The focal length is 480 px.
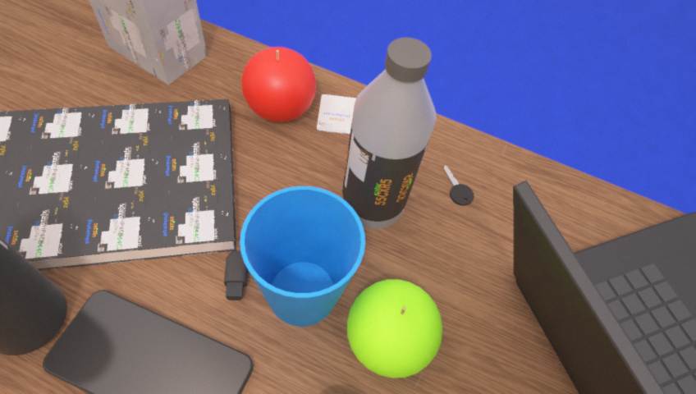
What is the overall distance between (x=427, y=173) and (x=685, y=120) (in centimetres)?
161.7

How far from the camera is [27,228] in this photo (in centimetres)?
42.0

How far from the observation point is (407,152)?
0.371 metres

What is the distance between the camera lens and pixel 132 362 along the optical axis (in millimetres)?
381

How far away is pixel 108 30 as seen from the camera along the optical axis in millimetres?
542

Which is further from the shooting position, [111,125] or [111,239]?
[111,125]

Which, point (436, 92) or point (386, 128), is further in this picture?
point (436, 92)

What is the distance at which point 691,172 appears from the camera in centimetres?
155.9

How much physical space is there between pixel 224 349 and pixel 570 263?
274 millimetres

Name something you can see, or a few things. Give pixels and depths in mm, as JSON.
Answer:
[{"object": "bottle", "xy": [389, 135], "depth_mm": 357}, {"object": "plug", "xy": [235, 276], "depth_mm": 417}, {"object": "cup", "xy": [302, 251], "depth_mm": 430}, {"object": "key", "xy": [459, 190], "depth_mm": 501}]

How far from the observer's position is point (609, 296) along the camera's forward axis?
0.441 m

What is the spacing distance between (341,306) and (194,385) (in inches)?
5.28

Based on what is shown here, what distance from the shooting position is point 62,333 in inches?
15.32

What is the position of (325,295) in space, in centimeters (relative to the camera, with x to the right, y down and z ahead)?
(-1.5, 6.6, 32.6)

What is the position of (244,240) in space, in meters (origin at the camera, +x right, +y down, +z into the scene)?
(-0.072, 0.031, 0.339)

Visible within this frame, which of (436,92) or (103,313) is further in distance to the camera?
(436,92)

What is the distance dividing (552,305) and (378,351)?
4.96 inches

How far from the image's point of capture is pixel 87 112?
492 mm
